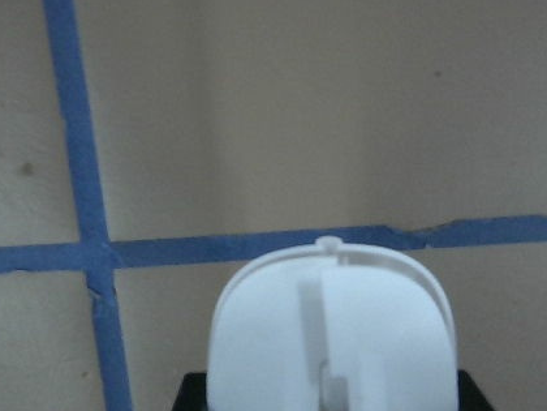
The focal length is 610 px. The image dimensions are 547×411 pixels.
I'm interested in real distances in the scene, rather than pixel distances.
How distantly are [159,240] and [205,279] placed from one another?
21 mm

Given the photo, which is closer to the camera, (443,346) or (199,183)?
(443,346)

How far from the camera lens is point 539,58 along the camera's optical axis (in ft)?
0.648

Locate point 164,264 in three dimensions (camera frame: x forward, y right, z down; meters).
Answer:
(0.216, -0.039, 0.021)

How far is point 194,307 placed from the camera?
0.221m

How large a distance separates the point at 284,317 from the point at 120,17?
0.375ft

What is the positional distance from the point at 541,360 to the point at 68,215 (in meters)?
0.180

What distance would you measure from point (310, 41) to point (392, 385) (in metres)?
0.112

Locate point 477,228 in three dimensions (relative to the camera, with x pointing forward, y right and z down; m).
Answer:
(0.213, 0.072, 0.008)

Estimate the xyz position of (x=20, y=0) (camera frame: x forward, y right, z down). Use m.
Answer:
(0.192, -0.081, -0.065)

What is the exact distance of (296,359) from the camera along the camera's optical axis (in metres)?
0.139

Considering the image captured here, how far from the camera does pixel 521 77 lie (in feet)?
0.653

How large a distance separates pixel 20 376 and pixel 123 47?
12.7 centimetres

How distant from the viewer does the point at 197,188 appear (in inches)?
8.23

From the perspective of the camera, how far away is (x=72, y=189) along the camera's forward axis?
0.209 m

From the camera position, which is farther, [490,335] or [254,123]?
[490,335]

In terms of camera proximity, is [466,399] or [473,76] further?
[473,76]

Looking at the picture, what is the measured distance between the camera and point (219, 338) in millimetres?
140

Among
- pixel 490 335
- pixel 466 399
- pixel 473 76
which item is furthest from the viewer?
pixel 490 335

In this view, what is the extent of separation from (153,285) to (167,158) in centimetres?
4.7

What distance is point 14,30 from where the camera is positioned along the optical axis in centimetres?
19.5

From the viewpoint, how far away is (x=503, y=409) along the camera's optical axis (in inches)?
9.11

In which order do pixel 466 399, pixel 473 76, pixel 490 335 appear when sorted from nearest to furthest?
1. pixel 466 399
2. pixel 473 76
3. pixel 490 335
